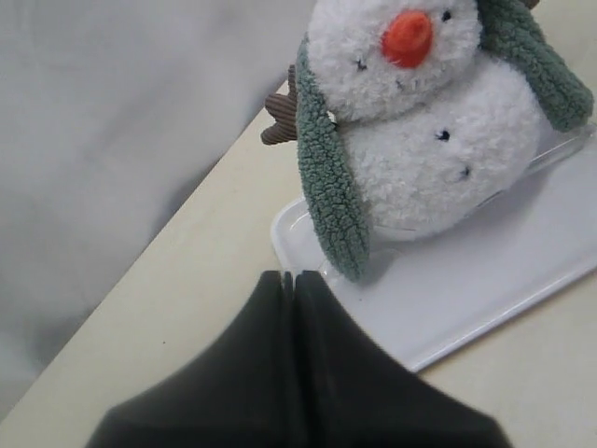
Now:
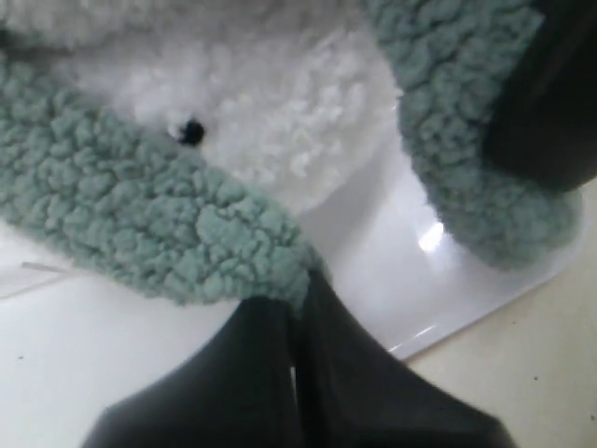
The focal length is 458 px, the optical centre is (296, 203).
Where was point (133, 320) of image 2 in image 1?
[427, 289]
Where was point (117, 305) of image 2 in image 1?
[415, 284]
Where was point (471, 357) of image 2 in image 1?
out of view
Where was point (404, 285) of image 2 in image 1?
[587, 256]
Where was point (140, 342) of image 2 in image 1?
[435, 298]
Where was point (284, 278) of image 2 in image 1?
moved
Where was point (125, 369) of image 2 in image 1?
[430, 311]
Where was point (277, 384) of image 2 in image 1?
on the gripper
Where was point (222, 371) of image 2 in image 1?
on the gripper
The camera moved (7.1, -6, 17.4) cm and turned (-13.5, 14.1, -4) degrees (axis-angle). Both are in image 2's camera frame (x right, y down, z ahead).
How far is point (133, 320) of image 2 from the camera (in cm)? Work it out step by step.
Same point in image 1: (427, 289)
Lens distortion: small
Corrected for the turn = (427, 289) rotated by (13.5, -14.1, 4) degrees = (307, 183)
Shift in x = 307 - 133 = 174 px
Pixels from centre = 307 - 296 = 11 px
Depth = (focal length · move right - pixels from centre · move ahead) / shift = (458 · 7.1 - 11 · 17.4) / 174 = (3251.8 - 191.4) / 174 = 3060.4 / 174 = 17.6 cm
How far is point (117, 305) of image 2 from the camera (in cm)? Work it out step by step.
Same point in image 1: (415, 284)
Lens distortion: small
Corrected for the turn = (415, 284) rotated by (13.5, -14.1, 4) degrees = (297, 178)
Shift in x = 297 - 117 = 180 px
Pixels from centre = 297 - 296 = 1 px
Depth = (focal length · move right - pixels from centre · move ahead) / shift = (458 · 7.1 - 1 · 17.4) / 180 = (3251.8 - 17.4) / 180 = 3234.4 / 180 = 18.0 cm
